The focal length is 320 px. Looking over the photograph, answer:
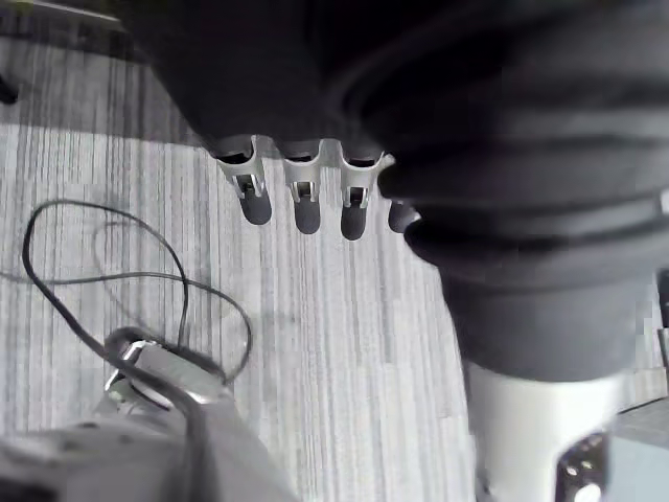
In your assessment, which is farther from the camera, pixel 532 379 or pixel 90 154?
pixel 90 154

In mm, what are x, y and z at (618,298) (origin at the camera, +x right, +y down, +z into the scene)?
(53, 7, 60)

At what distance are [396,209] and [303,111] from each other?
8.7 cm

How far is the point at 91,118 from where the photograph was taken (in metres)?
0.469

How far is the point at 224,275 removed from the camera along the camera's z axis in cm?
52.5

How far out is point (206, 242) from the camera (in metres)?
0.519

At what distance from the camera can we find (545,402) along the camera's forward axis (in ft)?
0.264

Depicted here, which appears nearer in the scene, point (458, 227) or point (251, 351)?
point (458, 227)

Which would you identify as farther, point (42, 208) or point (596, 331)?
point (42, 208)

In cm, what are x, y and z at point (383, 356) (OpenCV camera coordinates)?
(7.7, 18.3, 62.0)

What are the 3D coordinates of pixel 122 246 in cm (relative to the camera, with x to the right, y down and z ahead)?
(-33.8, -2.8, 47.3)

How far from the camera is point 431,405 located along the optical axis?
0.650 meters

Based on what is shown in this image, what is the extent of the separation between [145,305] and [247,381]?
7.82 inches

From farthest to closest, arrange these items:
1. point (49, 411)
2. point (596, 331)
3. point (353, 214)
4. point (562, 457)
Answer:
point (49, 411) > point (353, 214) > point (562, 457) > point (596, 331)

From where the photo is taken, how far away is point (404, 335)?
2.104ft

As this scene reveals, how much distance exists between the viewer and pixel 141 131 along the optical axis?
19.51 inches

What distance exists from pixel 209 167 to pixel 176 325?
10.50 inches

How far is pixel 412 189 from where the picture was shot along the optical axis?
0.068 m

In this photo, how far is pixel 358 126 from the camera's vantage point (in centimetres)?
7.5

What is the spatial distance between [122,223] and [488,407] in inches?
21.73

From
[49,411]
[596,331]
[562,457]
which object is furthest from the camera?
[49,411]

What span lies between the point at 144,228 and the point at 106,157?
0.121 meters

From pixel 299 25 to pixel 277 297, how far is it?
521 mm
